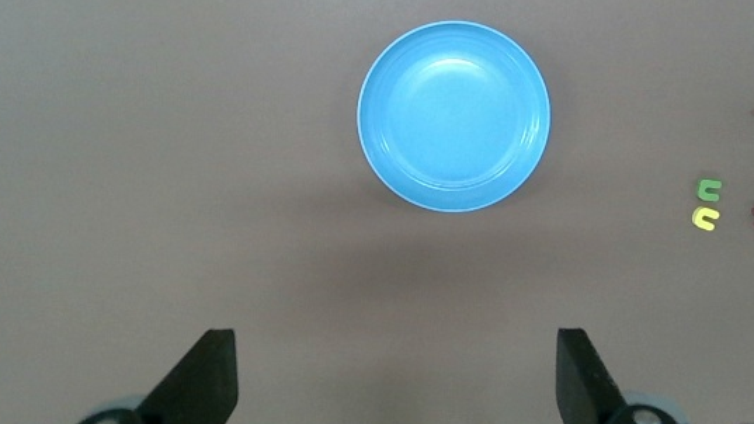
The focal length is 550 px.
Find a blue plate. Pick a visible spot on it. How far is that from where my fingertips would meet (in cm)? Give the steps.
Where the fingertips would meet: pixel (398, 341), depth: about 16.4 cm
Blue plate: pixel (455, 120), depth: about 57.8 cm
Ahead = object depth - fingertip depth = 57.8 - 16.4 = 41.4 cm
Right of the fingertips: about 3.5 cm
Down from the fingertips: about -7.9 cm
Distance = sqrt(ahead^2 + right^2 + down^2) = sqrt(41.4^2 + 3.5^2 + (-7.9)^2) = 42.3 cm
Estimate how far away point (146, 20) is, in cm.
56.7
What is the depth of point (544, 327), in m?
0.618
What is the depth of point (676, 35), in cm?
57.2
